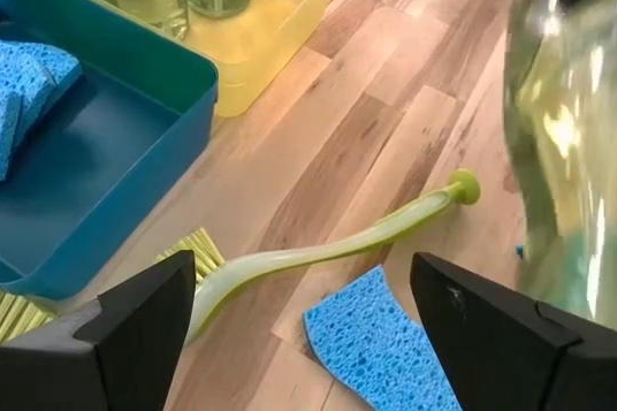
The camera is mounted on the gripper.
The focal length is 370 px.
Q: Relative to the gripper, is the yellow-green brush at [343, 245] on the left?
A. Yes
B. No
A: B. No
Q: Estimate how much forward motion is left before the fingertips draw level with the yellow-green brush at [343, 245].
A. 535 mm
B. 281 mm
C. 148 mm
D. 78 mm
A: C. 148 mm
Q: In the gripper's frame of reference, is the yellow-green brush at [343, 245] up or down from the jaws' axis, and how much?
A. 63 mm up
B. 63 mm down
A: B. 63 mm down
